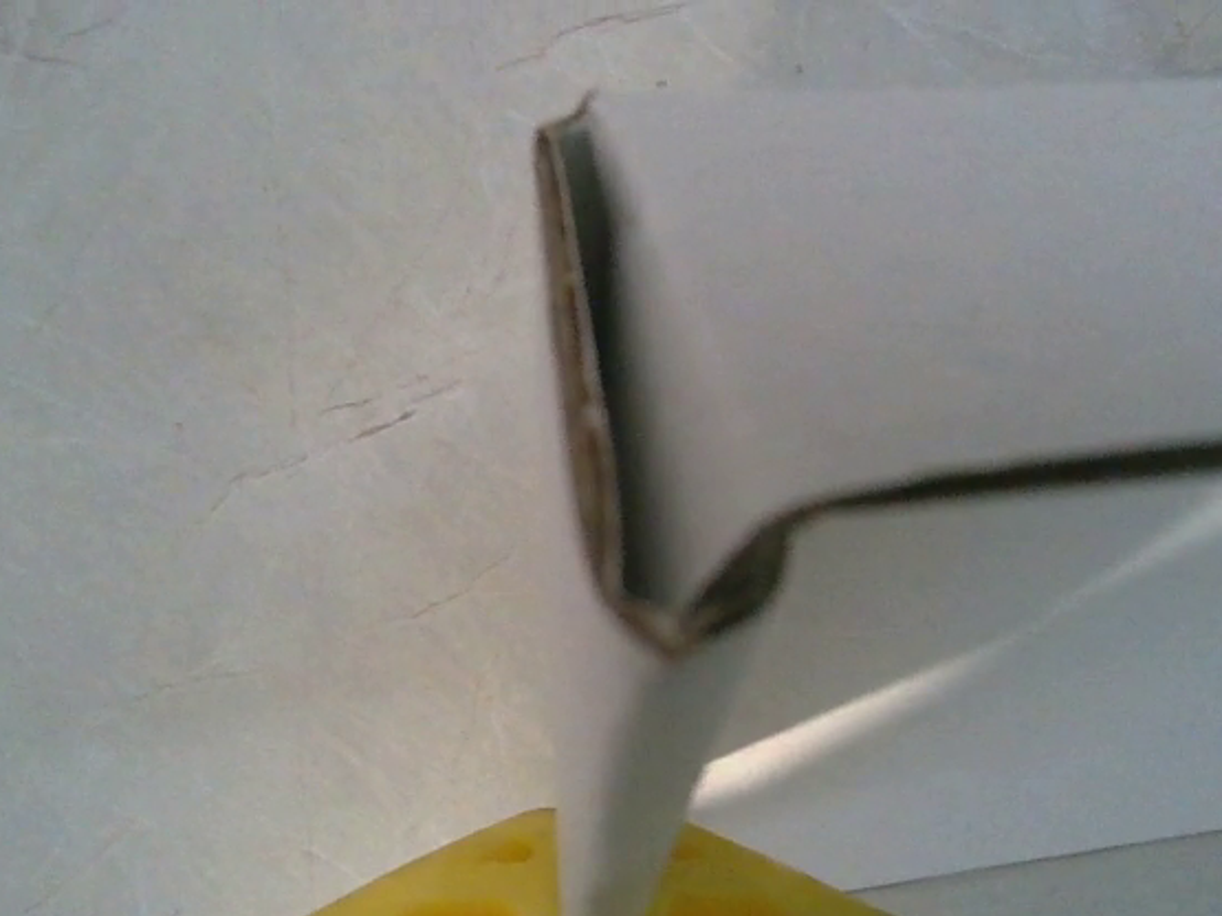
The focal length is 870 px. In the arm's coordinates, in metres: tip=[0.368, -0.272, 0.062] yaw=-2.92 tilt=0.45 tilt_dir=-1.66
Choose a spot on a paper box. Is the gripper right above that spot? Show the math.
Paper box: at (945, 285)
Spot straight below the gripper: (547, 755)
Error right in the image ≈ 0.053 m
Error up in the image ≈ 0.068 m
Image right, in the arm's axes = (cos(yaw), sin(yaw)) = (cos(-2.92), sin(-2.92)) = (-0.976, -0.220)
Image up, in the arm's axes = (-sin(yaw), cos(yaw)) = (0.220, -0.976)
Move = error right × image right + error up × image up = 0.053 × (-0.976, -0.220) + 0.068 × (0.220, -0.976) = (-0.037, -0.078) m
Goal = tip + move = (0.368, -0.272) + (-0.037, -0.078) = (0.331, -0.350) m
Distance to move = √((-0.037)² + (-0.078)²) = 0.086 m
Lined up (within 0.02 m)? 0.086 ≥ 0.02, so no
